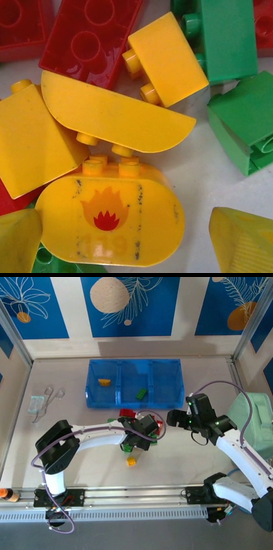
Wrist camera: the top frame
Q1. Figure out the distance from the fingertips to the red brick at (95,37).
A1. 7.7 centimetres

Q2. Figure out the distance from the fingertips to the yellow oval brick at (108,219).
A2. 0.7 centimetres

